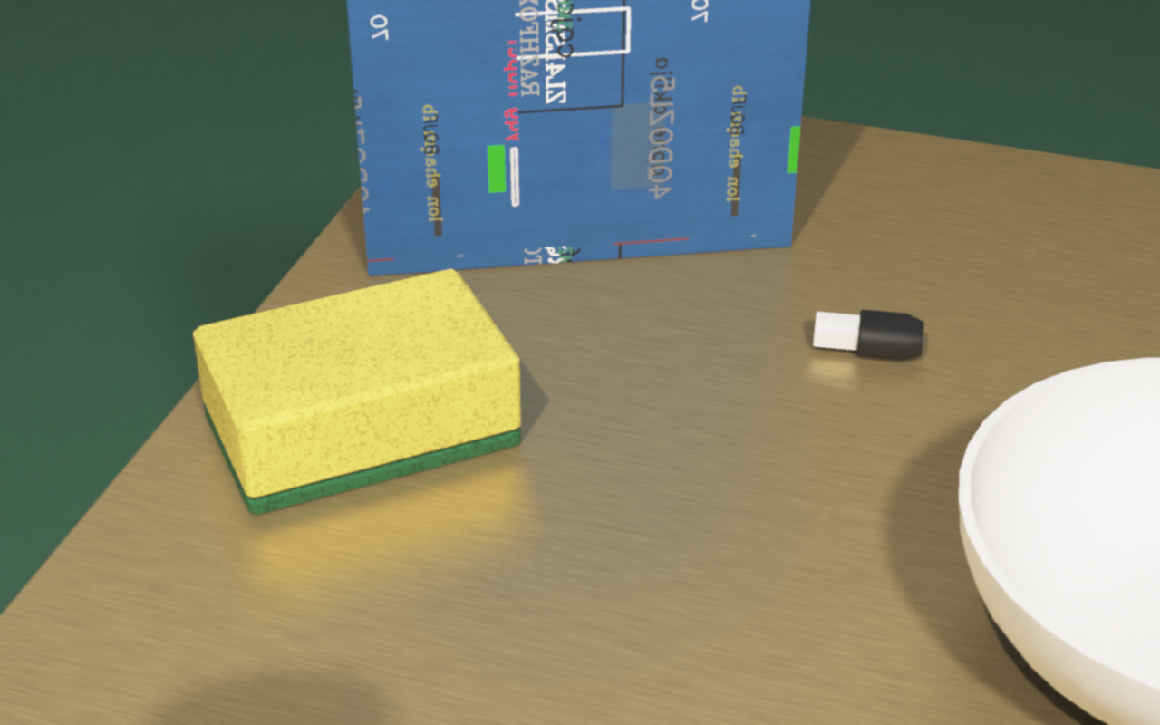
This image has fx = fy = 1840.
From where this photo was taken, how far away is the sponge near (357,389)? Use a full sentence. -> The range from the camera to the sponge near (357,389) is 22.0 inches.
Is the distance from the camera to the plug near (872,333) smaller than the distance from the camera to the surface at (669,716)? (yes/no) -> No.
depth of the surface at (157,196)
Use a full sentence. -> The range from the camera to the surface at (157,196) is 78.7 inches.
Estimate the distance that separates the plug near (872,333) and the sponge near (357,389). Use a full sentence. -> The plug near (872,333) and the sponge near (357,389) sit about 7.1 inches from each other.
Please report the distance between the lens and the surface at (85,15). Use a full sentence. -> In camera coordinates, the surface at (85,15) has a depth of 93.4 inches.
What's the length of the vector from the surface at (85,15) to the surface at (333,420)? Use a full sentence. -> The actual distance between the surface at (85,15) and the surface at (333,420) is close to 77.1 inches.
